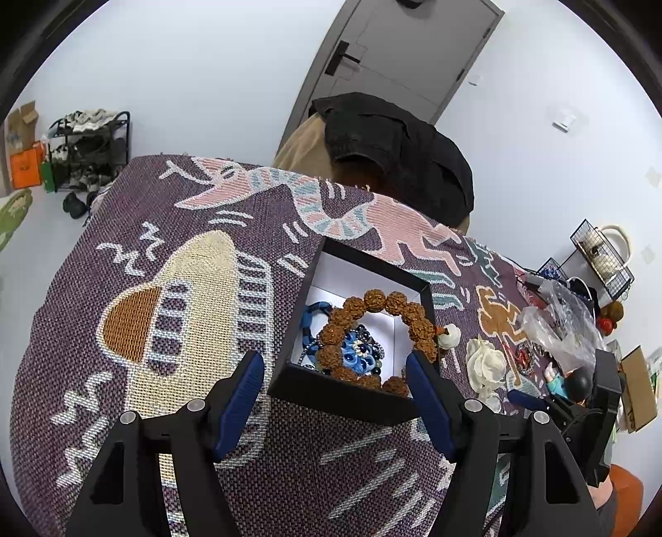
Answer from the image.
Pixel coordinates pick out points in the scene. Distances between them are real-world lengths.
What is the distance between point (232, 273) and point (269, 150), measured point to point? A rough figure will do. Somewhere around 150 cm.
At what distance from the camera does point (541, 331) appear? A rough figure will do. Close to 33 cm.
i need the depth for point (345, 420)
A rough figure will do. Roughly 17 cm from the viewpoint.
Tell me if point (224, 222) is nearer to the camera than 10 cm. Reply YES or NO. NO
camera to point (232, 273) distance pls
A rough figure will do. Point (232, 273) sits about 21 cm away.
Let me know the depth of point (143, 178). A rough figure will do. The camera is 23 cm from point (143, 178).
